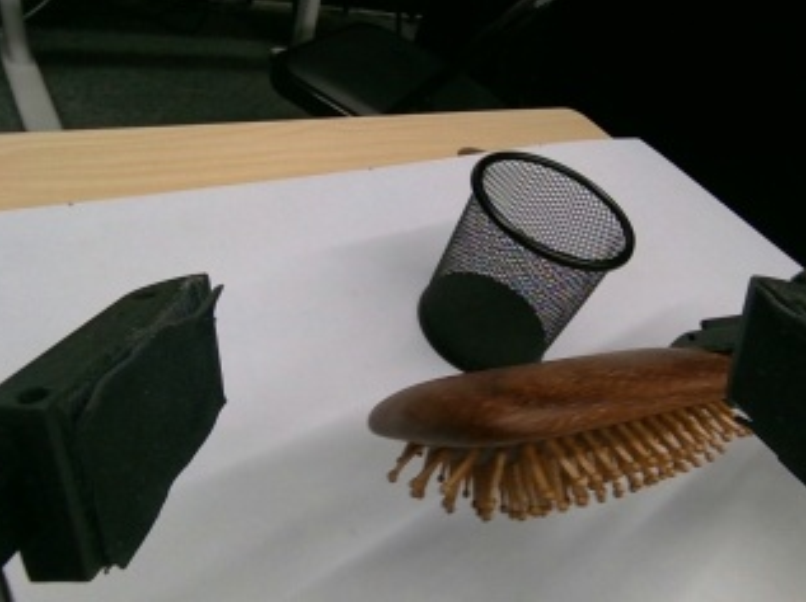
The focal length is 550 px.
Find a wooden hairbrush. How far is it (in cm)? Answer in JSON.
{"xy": [540, 433], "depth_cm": 14.7}
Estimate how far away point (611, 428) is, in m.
0.163
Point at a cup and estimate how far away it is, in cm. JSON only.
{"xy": [509, 237], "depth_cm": 25.2}
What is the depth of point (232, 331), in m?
0.282
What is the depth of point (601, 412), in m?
0.153
